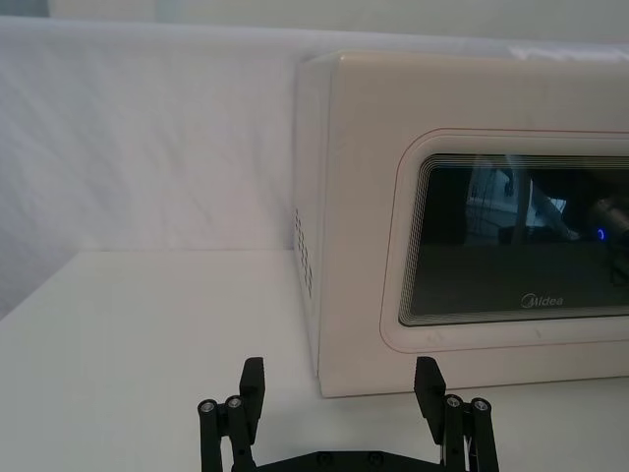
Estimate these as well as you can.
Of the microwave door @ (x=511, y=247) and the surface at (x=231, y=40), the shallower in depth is the microwave door @ (x=511, y=247).
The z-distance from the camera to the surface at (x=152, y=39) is 45.0 centimeters.
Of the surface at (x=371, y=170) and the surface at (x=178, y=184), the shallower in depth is the surface at (x=371, y=170).
